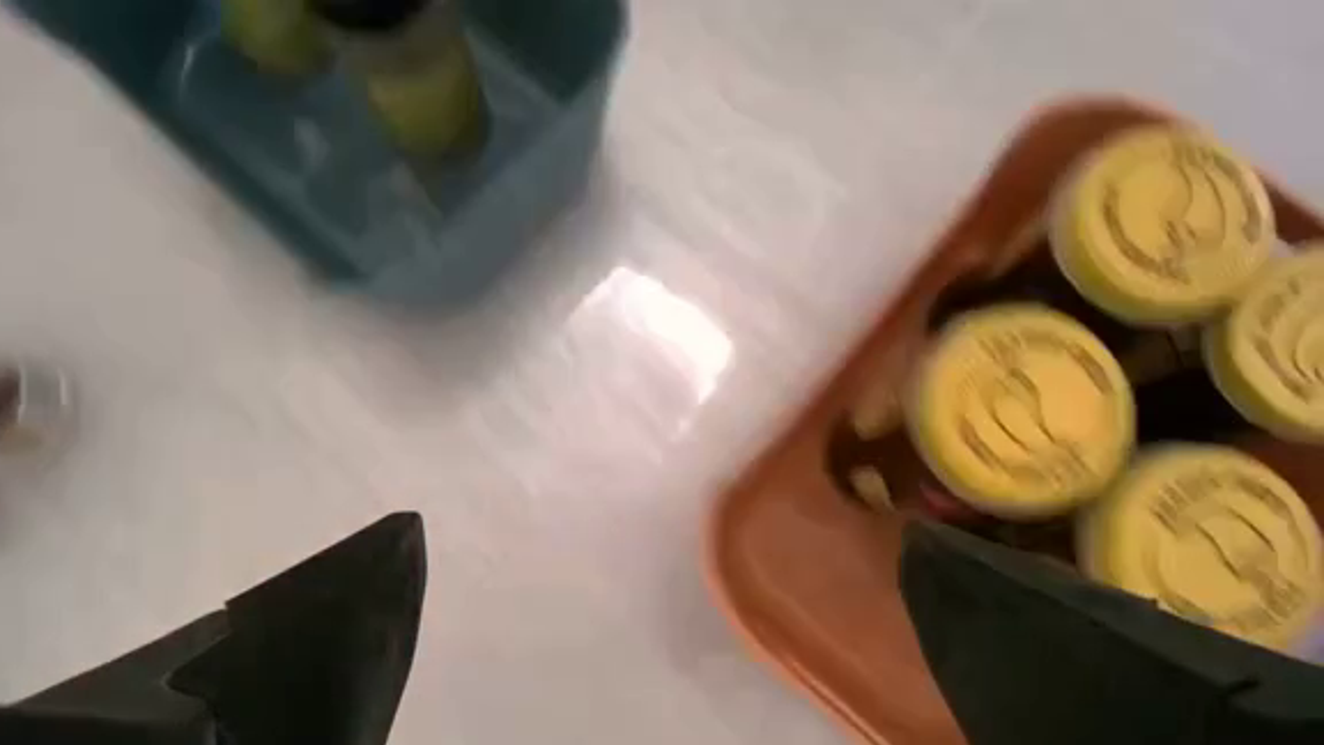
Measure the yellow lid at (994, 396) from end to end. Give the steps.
Actual size ≈ 5.1 cm
Edges: (926, 359), (1120, 465)
Apparent size = √((1120 - 926)² + (465 - 359)²) = 221 px
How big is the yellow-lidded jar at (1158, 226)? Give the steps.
Actual size ≈ 5.0 cm
Edges: (1076, 171), (1246, 284)
Apparent size = √((1246 - 1076)² + (284 - 171)²) = 204 px
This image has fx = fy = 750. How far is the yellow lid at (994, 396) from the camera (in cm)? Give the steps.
Distance from the camera = focal length · actual size / apparent size = 750 · 5.1 / 221 = 17.3 cm
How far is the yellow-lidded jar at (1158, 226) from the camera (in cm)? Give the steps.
Distance from the camera = focal length · actual size / apparent size = 750 · 5.0 / 204 = 18.4 cm
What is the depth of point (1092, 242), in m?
0.189
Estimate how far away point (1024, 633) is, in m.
0.080
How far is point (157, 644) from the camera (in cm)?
6.6
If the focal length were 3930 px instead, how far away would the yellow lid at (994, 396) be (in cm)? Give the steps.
Distance from the camera = focal length · actual size / apparent size = 3930 · 5.1 / 221 = 90.7 cm
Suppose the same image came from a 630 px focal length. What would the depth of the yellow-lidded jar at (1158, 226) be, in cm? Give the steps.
Distance from the camera = focal length · actual size / apparent size = 630 · 5.0 / 204 = 15.4 cm
